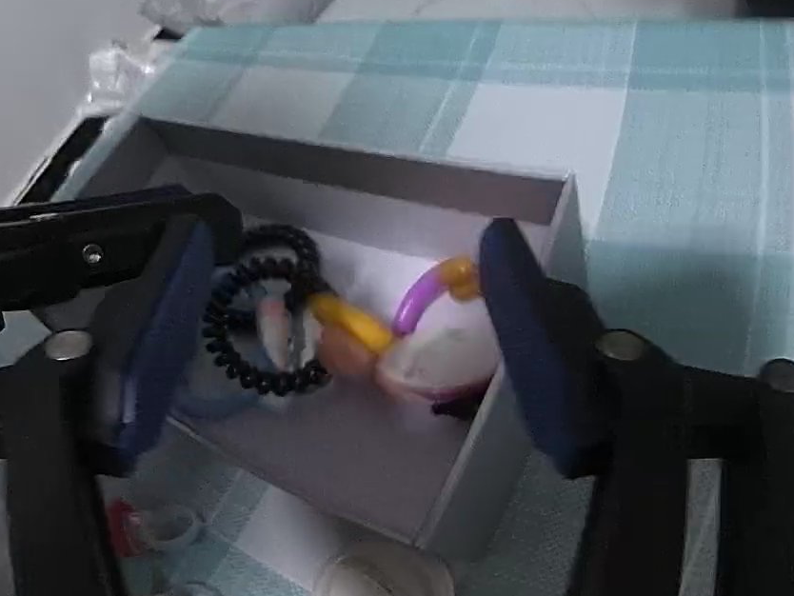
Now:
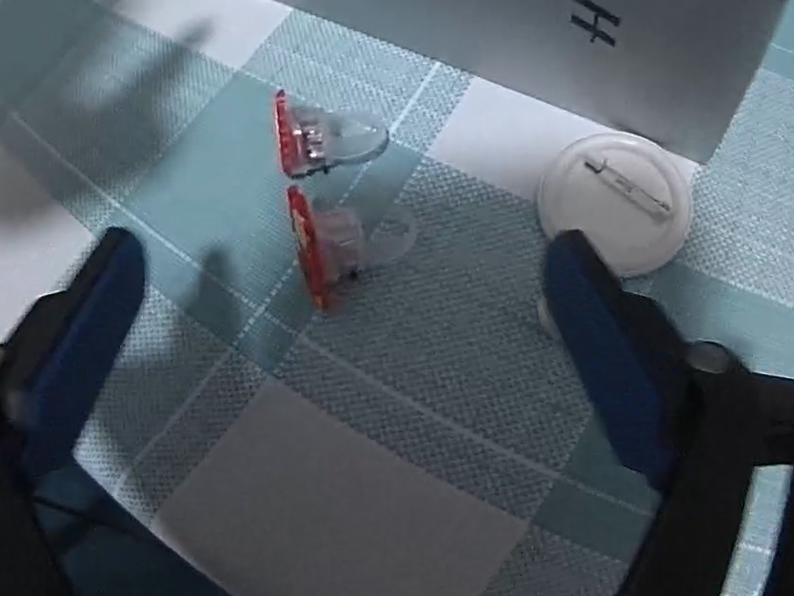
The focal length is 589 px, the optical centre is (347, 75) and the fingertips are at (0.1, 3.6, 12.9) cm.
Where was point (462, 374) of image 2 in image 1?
out of view
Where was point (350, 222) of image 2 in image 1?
out of view
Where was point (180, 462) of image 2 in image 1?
out of view
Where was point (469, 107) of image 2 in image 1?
[268, 505]
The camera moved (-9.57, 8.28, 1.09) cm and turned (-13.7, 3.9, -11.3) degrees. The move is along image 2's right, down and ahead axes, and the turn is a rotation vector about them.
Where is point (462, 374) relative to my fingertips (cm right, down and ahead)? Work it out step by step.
Same point in image 1: out of view, so can't triangulate
Depth ≈ 12.0 cm
Right of the camera ≈ 2.6 cm
Down from the camera ≈ 6.8 cm
From the fingertips = (right, down, depth) - fingertips = (2.6, 6.8, 12.0) - (0.1, 3.6, 12.9) = (2.5, 3.2, -0.9) cm
Would the fingertips close on that exact spot? no
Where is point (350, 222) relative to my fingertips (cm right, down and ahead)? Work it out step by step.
Same point in image 1: out of view, so can't triangulate
Depth ≈ 13.4 cm
Right of the camera = (x - centre x) × depth / focal length = (350 - 347) × 13.4 / 589 = 0.1 cm
Down from the camera = (y - centre y) × depth / focal length = (222 - 75) × 13.4 / 589 = 3.3 cm
From the fingertips = (right, down, depth) - fingertips = (0.1, 3.3, 13.4) - (0.1, 3.6, 12.9) = (0.0, -0.3, 0.5) cm
Would the fingertips close on that exact spot? maybe
